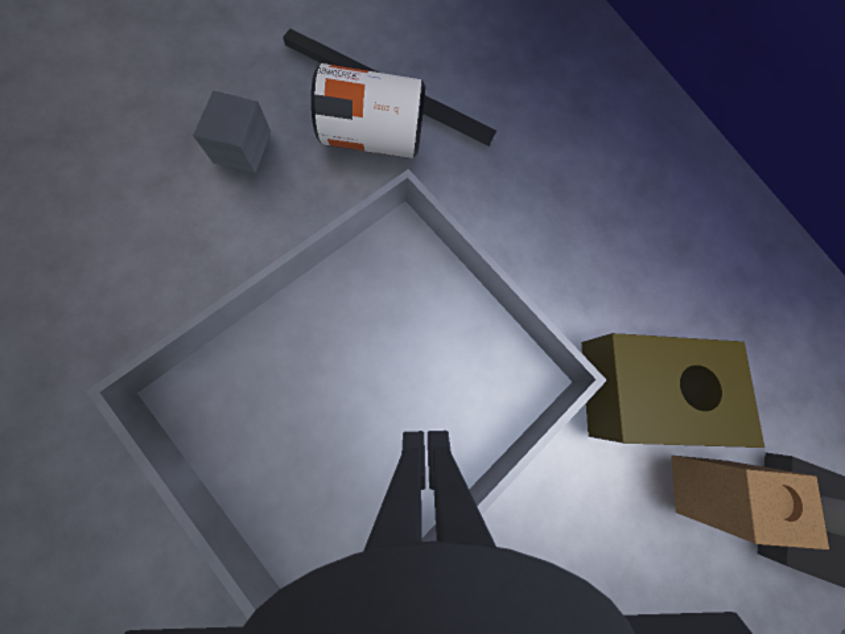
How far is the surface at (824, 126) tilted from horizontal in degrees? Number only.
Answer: 90
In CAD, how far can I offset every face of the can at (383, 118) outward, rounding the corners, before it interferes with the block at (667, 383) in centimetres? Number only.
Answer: 27.1
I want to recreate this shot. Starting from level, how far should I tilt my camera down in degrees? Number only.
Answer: 75
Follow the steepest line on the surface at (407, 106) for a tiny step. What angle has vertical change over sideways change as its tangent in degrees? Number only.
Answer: 27
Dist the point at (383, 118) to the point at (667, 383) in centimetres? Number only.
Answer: 37.0
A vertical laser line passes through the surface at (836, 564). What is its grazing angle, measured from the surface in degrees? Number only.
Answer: 90
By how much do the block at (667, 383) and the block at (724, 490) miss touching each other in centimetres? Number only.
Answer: 1.5
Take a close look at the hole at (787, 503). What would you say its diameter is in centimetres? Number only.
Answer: 2.7
